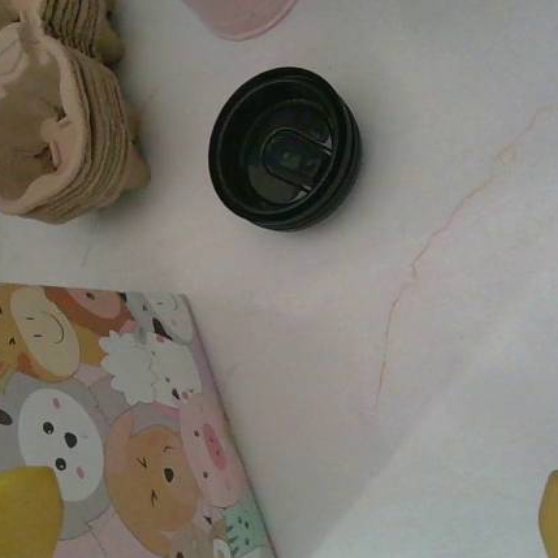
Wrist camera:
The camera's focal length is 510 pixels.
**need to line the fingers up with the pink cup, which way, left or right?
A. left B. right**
A

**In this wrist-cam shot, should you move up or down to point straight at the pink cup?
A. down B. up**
B

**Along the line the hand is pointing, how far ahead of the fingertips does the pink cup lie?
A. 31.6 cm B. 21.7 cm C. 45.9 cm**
A

